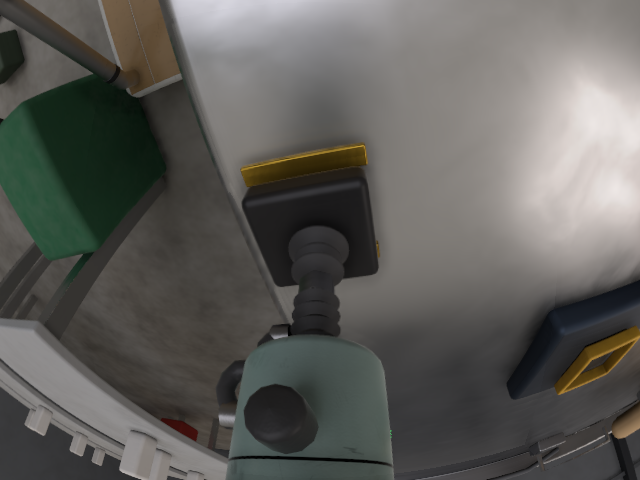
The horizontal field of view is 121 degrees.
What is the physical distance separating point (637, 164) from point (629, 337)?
0.590 feet

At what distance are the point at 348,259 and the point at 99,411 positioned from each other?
114.5 cm

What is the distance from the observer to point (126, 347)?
6.382 feet

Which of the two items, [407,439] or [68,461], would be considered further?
[68,461]

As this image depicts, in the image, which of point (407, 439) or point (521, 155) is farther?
point (407, 439)

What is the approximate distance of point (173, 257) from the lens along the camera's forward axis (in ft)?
4.34

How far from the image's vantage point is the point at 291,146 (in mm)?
126

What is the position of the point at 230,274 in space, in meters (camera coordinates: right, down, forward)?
(-0.421, 0.162, 1.376)

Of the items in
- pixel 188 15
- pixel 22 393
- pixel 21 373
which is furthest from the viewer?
pixel 22 393

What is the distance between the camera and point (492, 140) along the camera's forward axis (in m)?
0.12

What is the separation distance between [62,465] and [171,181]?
4815mm

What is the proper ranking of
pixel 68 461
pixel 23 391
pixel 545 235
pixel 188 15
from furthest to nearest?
pixel 68 461
pixel 23 391
pixel 545 235
pixel 188 15

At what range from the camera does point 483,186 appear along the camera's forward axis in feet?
0.44

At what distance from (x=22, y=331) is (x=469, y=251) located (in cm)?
84.2

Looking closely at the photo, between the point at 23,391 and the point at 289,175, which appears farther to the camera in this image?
the point at 23,391

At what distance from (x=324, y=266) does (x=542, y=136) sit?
0.404 ft

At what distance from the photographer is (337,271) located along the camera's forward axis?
0.367 feet

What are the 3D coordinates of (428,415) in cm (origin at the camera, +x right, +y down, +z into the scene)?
(14.1, 22.9, 33.2)

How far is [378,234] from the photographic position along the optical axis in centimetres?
15.4

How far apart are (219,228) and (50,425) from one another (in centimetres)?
443.9

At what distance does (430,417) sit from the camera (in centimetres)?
33.8

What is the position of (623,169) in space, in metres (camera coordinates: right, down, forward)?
(0.189, -0.044, 0.117)

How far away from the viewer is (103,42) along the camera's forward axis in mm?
714
